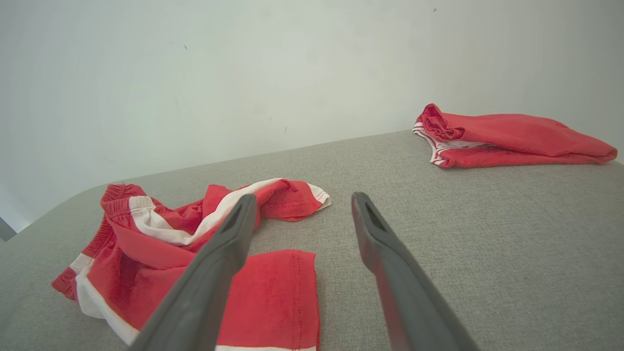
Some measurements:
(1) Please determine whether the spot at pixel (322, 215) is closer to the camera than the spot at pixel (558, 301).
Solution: No.
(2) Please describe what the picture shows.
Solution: The picture shows two gripper fingers above a grey surface, with a crumpled red and white garment on the left and a folded red garment at the upper right, against a pale wall.
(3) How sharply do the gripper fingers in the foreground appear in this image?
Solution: The gripper fingers appear soft and somewhat out of focus.
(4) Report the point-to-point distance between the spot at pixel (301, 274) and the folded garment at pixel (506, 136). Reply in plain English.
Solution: I'd say 31.3 cm.
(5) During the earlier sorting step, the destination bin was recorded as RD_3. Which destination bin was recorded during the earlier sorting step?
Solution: RD_3
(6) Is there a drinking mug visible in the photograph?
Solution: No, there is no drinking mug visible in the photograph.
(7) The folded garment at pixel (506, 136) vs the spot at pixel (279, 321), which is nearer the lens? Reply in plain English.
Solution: The spot at pixel (279, 321) is closer.
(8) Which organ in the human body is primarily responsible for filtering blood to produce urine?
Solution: The kidney
